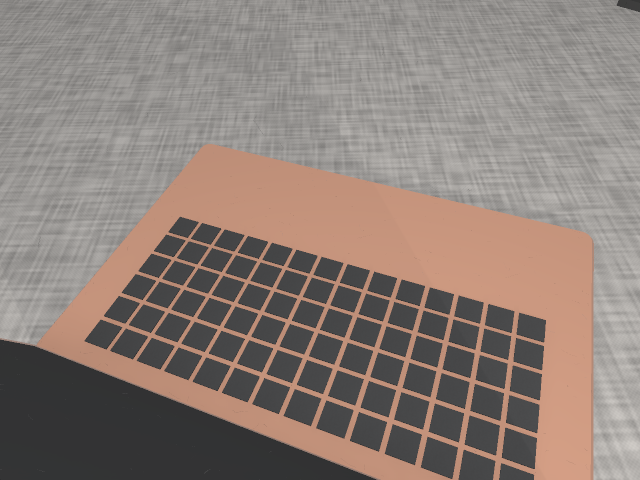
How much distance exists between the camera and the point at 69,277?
1.114 ft

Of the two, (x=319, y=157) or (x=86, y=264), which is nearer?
(x=86, y=264)

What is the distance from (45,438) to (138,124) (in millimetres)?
396

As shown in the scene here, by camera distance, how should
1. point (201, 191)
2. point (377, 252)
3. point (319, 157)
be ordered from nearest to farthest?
point (377, 252), point (201, 191), point (319, 157)

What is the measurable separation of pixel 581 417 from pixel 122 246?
1.016ft

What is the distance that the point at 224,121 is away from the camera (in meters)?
0.459

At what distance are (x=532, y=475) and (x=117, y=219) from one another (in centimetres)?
32.8

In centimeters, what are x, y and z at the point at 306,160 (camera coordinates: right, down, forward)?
(-1.2, -7.0, 41.9)

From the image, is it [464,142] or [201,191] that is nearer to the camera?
[201,191]

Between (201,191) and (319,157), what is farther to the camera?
(319,157)

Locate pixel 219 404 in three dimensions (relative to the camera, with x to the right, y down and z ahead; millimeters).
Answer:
(-56, 92, 266)

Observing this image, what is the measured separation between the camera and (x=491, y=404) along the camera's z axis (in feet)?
0.861

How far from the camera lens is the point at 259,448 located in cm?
20.2

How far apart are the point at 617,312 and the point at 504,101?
245 mm

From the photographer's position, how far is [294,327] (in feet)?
0.970

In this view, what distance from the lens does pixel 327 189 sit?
1.239 feet

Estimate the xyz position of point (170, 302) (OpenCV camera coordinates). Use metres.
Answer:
(-0.097, 0.041, 0.309)

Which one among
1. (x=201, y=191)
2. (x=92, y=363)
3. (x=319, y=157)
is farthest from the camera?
(x=319, y=157)

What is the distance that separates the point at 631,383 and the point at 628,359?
0.053 ft

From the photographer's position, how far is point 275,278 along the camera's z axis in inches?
12.61

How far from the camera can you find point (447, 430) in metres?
0.254

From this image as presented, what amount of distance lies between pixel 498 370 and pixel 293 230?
0.165 meters

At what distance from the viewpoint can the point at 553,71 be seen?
1.668 feet
